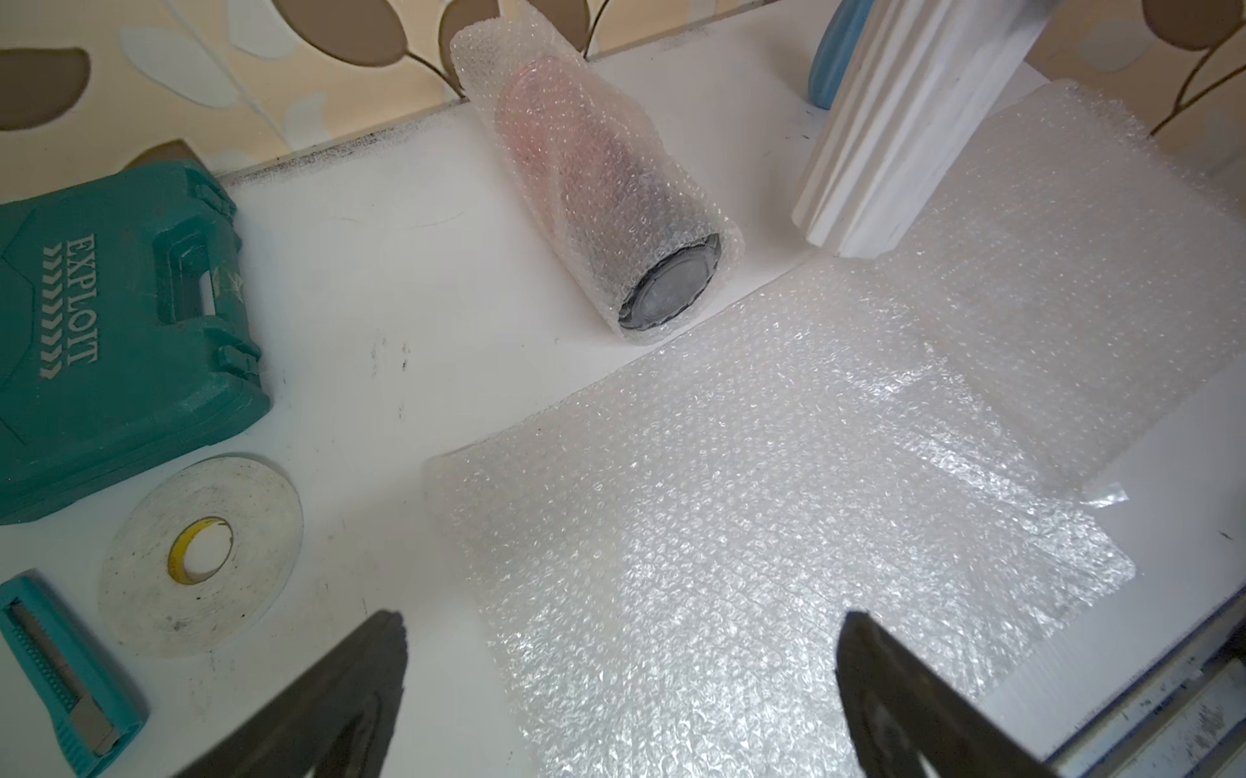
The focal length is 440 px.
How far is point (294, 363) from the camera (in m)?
0.362
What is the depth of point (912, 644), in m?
0.285
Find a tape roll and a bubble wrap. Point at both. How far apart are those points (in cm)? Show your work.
Tape roll: pixel (171, 614), depth ≈ 28.3 cm
Bubble wrap: pixel (620, 209), depth ≈ 30.4 cm
Offset in the image plane ≈ 39.0 cm
Depth offset = 30.4 - 28.3 = 2.1 cm
Total distance = √(offset in the image plane² + depth offset²) = √(39.0² + 2.1²) = 39.1 cm
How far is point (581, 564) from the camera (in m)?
0.303
